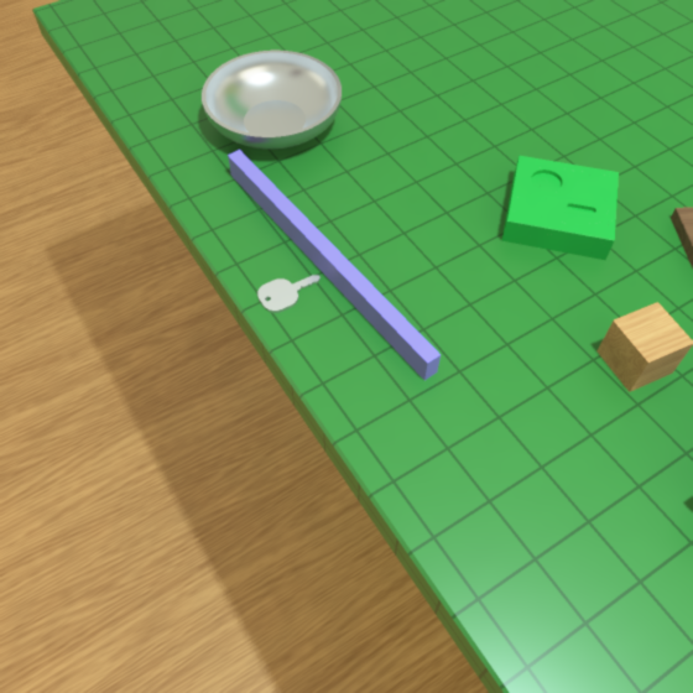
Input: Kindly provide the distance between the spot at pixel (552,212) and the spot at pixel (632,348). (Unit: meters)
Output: 0.125
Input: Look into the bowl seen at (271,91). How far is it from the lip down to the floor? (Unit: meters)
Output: 0.027
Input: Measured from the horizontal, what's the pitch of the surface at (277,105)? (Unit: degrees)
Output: 1
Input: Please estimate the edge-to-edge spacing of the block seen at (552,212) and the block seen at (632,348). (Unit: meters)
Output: 0.064
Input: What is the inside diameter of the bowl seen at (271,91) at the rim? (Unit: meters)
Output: 0.104
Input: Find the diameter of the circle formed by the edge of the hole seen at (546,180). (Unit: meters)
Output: 0.023
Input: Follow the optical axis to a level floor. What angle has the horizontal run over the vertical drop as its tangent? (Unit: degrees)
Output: 34
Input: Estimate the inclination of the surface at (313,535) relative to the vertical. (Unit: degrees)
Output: 90
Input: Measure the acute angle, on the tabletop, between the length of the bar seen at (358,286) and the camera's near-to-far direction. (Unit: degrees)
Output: 37
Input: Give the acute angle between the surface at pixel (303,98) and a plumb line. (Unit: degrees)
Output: 66
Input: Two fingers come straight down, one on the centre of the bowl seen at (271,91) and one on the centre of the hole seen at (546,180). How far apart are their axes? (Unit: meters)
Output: 0.224
